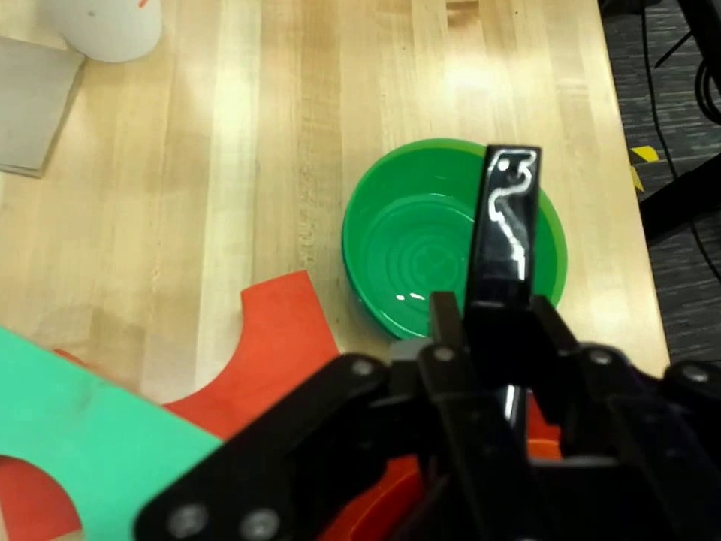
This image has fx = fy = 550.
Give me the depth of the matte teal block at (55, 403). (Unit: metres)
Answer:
0.214m
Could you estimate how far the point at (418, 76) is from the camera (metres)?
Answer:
0.381m
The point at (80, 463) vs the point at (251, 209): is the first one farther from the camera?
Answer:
No
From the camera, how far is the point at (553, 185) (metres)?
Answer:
0.370m
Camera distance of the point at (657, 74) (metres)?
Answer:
1.818m
